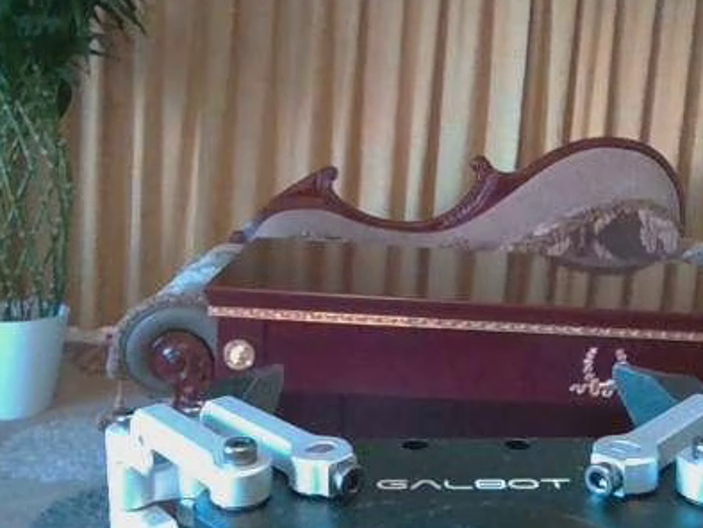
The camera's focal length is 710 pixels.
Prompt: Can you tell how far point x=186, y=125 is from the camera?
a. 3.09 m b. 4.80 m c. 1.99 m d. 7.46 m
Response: a

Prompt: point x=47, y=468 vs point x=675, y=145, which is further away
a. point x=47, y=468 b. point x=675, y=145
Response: b

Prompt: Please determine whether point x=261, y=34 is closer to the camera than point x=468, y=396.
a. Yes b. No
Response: b

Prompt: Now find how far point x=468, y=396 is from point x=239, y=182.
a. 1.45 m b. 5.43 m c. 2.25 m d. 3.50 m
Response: c

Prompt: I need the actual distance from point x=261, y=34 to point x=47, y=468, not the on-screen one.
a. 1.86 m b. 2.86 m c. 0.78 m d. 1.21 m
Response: a

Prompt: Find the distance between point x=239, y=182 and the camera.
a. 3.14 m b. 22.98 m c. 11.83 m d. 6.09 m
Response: a

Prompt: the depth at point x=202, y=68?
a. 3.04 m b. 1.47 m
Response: a

